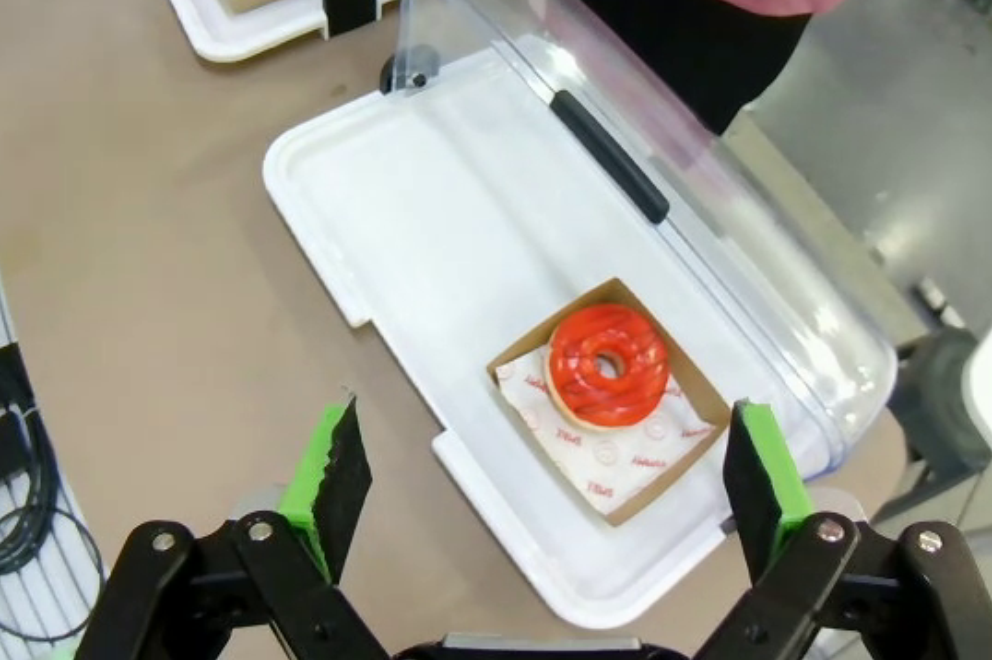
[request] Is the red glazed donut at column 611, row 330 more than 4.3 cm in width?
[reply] yes
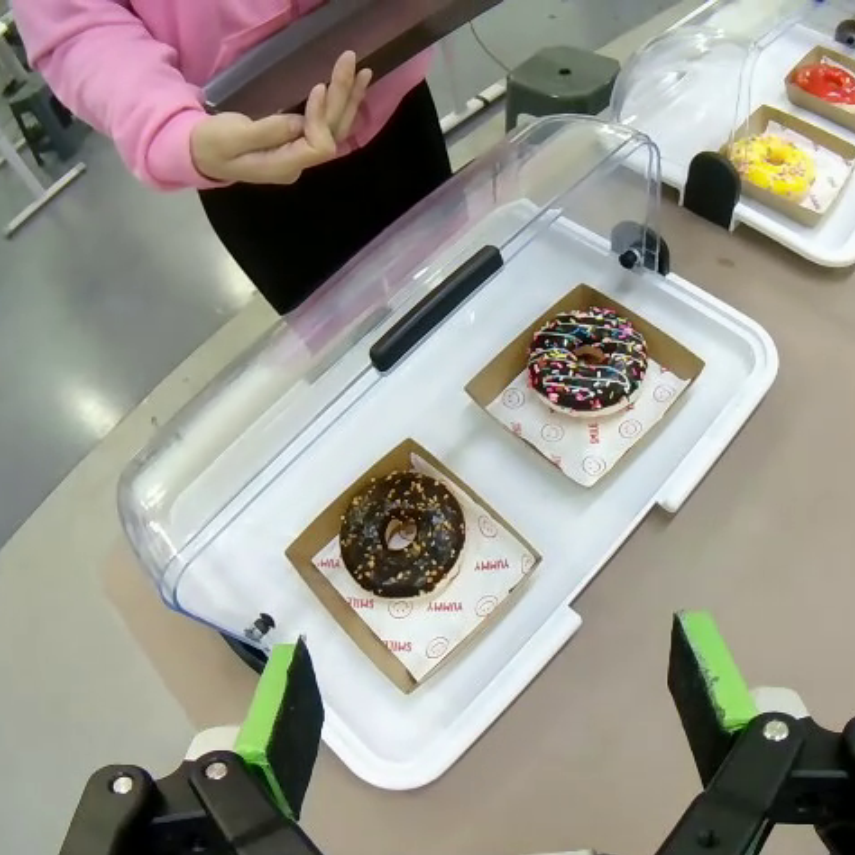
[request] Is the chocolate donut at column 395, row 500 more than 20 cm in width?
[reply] no
